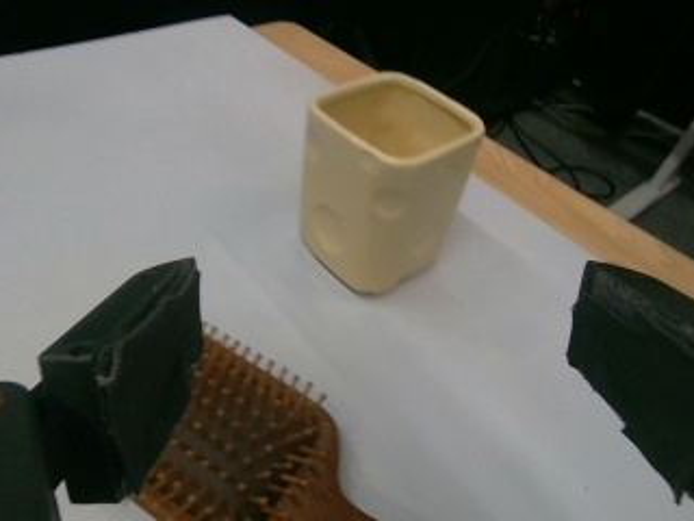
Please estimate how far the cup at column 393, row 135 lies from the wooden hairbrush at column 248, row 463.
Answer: 21.7 cm
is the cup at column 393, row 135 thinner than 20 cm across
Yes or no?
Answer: yes
